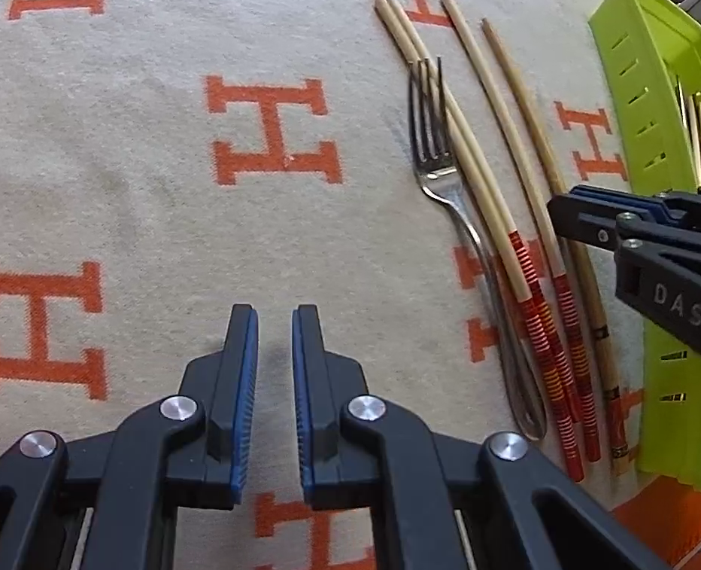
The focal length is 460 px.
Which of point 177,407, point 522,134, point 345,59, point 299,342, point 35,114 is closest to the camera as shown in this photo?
point 177,407

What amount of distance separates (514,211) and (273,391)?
0.124m

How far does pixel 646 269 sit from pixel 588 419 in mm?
100

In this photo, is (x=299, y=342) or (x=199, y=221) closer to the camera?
(x=299, y=342)

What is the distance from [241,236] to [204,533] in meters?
0.103

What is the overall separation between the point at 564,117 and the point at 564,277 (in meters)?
0.088

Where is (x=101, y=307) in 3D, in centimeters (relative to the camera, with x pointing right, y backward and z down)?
(-7.8, -13.3, 1.0)

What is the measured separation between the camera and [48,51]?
5.30 inches

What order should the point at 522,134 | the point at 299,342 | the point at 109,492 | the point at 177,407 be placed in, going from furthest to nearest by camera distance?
the point at 522,134 → the point at 299,342 → the point at 177,407 → the point at 109,492

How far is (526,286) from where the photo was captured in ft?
0.592

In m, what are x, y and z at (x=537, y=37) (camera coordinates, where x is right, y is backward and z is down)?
(0.113, -0.222, -0.134)

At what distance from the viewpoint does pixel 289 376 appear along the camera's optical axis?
150 mm

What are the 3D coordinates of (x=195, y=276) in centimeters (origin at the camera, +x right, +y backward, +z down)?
(-5.0, -14.5, -0.2)

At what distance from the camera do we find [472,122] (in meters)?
0.192

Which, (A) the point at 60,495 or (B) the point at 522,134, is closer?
(A) the point at 60,495

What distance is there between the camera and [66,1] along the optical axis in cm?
13.9

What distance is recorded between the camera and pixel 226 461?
0.077m

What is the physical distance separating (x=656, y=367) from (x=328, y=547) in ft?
0.579

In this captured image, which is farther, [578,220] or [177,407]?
[578,220]

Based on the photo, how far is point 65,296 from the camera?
5.08 inches

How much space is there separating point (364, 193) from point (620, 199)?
0.361ft

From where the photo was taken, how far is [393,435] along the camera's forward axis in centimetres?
7.8

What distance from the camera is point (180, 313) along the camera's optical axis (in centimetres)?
14.1
